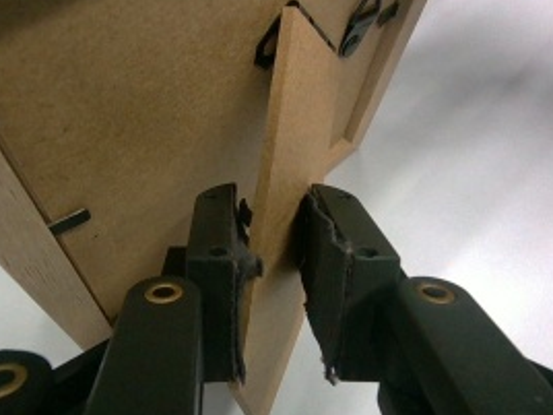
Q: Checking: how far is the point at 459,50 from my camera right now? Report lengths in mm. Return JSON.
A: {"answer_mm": 217}
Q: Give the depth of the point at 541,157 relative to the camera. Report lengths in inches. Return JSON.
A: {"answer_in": 7.4}
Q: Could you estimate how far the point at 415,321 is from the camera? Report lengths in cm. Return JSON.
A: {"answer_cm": 6.0}
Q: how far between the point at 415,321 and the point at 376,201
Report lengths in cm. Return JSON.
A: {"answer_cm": 10.9}
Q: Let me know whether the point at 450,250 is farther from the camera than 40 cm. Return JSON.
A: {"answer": false}
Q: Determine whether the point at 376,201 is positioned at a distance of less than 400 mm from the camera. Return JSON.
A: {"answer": true}
